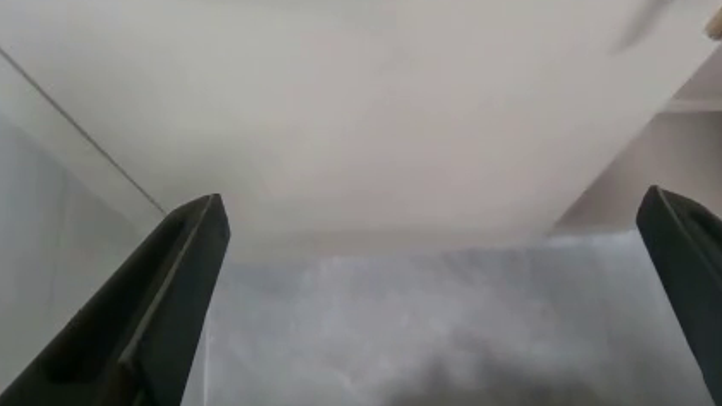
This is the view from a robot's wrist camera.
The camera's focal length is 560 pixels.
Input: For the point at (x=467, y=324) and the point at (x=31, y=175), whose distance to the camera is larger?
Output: The point at (x=467, y=324).
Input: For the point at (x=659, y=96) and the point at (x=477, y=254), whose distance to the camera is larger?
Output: The point at (x=477, y=254).
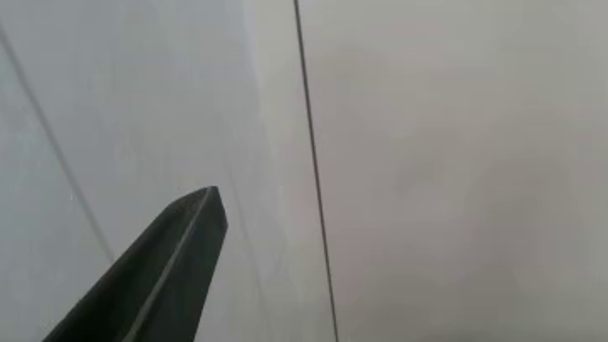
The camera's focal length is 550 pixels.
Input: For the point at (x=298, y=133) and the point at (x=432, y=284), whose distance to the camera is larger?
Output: The point at (x=432, y=284).
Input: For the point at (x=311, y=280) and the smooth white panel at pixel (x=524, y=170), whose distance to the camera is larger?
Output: The point at (x=311, y=280).
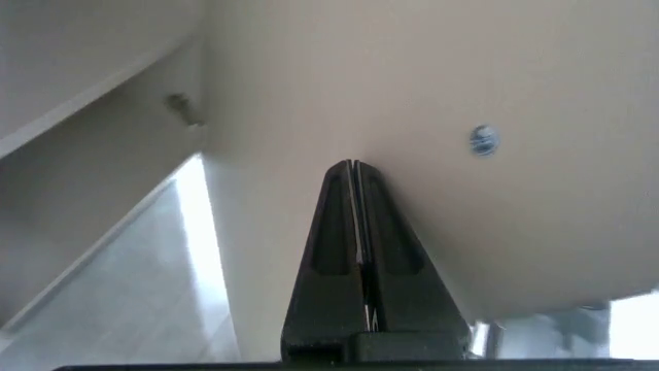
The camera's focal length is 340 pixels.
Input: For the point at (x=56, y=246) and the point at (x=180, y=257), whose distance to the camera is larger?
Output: The point at (x=180, y=257).
